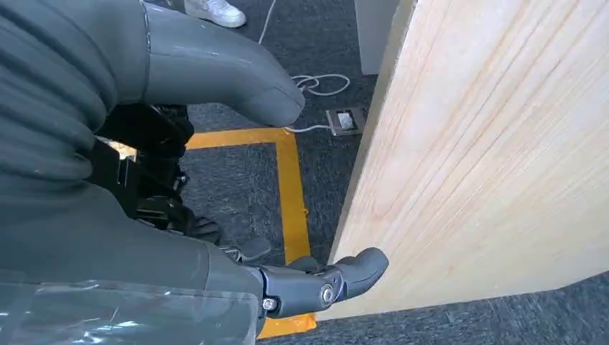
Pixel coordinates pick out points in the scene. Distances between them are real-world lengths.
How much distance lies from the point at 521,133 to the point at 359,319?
573 mm

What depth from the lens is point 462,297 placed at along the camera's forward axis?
662 mm

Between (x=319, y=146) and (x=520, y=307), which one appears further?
(x=319, y=146)

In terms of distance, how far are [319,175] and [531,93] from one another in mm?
696

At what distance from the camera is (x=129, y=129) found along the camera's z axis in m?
0.391

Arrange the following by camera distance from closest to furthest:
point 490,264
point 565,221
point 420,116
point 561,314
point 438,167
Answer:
point 420,116, point 438,167, point 565,221, point 490,264, point 561,314

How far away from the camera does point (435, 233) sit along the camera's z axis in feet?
1.079

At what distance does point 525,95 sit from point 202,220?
2.327 feet

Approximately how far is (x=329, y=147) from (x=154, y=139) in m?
0.572

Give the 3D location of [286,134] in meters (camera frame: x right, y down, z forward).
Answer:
(-0.054, -0.119, 0.930)

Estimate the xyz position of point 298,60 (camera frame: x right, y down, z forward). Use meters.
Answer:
(-0.024, -0.408, 1.113)

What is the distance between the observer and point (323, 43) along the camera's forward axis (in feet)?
3.870

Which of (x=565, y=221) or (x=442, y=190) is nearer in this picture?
(x=442, y=190)

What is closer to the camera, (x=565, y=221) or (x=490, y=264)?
(x=565, y=221)

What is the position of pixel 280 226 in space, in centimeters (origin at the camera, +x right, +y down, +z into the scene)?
(-6.1, 12.9, 77.2)

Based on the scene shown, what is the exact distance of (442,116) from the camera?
7.03 inches

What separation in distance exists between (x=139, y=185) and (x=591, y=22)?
357 millimetres

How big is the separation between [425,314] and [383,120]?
0.644 meters

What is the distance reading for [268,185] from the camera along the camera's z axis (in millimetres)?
831

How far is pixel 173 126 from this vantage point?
1.342 ft

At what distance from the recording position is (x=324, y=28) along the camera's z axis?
1.235 meters

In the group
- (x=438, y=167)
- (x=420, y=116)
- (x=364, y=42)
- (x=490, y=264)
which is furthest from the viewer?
(x=364, y=42)

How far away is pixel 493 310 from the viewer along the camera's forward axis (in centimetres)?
69.0
